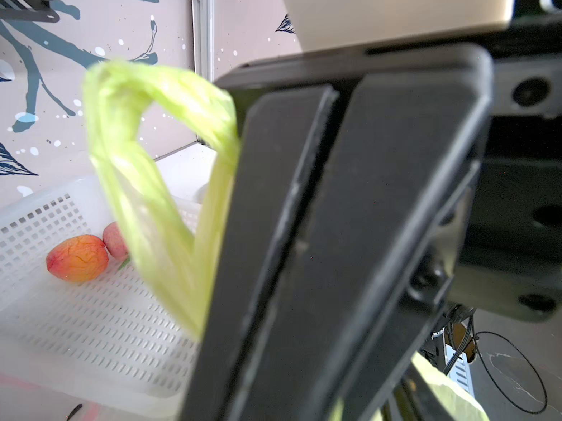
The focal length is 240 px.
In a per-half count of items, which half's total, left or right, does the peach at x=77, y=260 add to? Left
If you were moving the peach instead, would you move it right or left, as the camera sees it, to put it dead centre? Right
